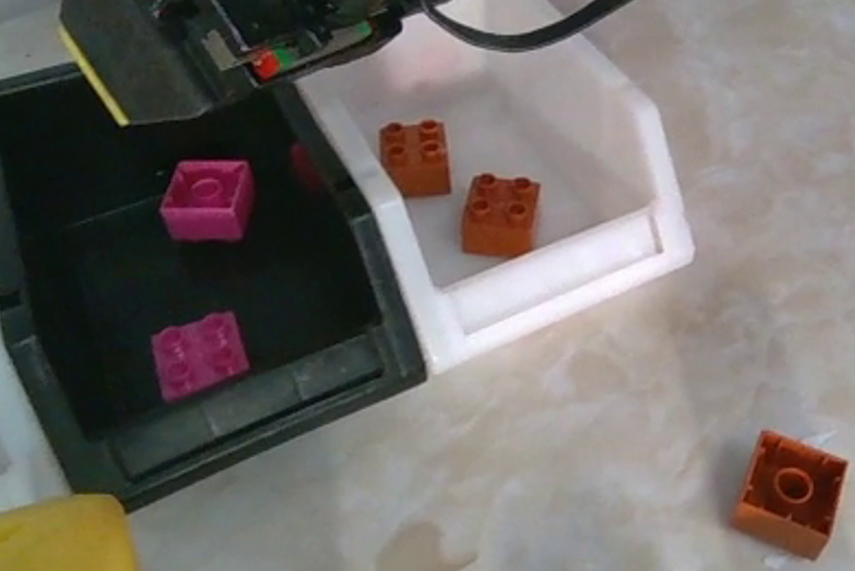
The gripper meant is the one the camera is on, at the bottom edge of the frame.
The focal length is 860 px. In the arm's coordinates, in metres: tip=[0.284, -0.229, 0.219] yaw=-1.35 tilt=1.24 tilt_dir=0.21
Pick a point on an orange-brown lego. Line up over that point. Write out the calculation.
Orange-brown lego: pixel (790, 499)
Where the gripper would land: below the image
Error right in the image ≈ 0.092 m
Error up in the image ≈ 0.108 m
Image right, in the arm's axes = (cos(yaw), sin(yaw)) = (cos(-1.35), sin(-1.35)) = (0.219, -0.976)
Image up, in the arm's axes = (-sin(yaw), cos(yaw)) = (0.976, 0.219)
Move = error right × image right + error up × image up = 0.092 × (0.219, -0.976) + 0.108 × (0.976, 0.219) = (0.126, -0.066) m
Target = tip + move = (0.284, -0.229) + (0.126, -0.066) = (0.410, -0.295) m
Length of the move = √(0.126² + (-0.066)²) = 0.142 m
Lined up to begin with (within 0.02 m)? 0.142 ≥ 0.02, so no
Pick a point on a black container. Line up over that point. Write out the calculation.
Black container: pixel (90, 270)
Where the gripper would land: below the image
Error right in the image ≈ -0.197 m
Error up in the image ≈ 0.210 m
Image right, in the arm's axes = (cos(yaw), sin(yaw)) = (cos(-1.35), sin(-1.35)) = (0.219, -0.976)
Image up, in the arm's axes = (-sin(yaw), cos(yaw)) = (0.976, 0.219)
Move = error right × image right + error up × image up = -0.197 × (0.219, -0.976) + 0.210 × (0.976, 0.219) = (0.162, 0.238) m
Target = tip + move = (0.284, -0.229) + (0.162, 0.238) = (0.446, 0.009) m
Length of the move = √(0.162² + 0.238²) = 0.288 m
Lined up to begin with (within 0.02 m)? 0.288 ≥ 0.02, so no
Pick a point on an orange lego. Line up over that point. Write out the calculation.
Orange lego: pixel (416, 158)
Where the gripper would land: below the image
Error right in the image ≈ -0.059 m
Error up in the image ≈ 0.266 m
Image right, in the arm's axes = (cos(yaw), sin(yaw)) = (cos(-1.35), sin(-1.35)) = (0.219, -0.976)
Image up, in the arm's axes = (-sin(yaw), cos(yaw)) = (0.976, 0.219)
Move = error right × image right + error up × image up = -0.059 × (0.219, -0.976) + 0.266 × (0.976, 0.219) = (0.247, 0.116) m
Target = tip + move = (0.284, -0.229) + (0.247, 0.116) = (0.531, -0.113) m
Length of the move = √(0.247² + 0.116²) = 0.273 m
Lined up to begin with (within 0.02 m)? 0.273 ≥ 0.02, so no
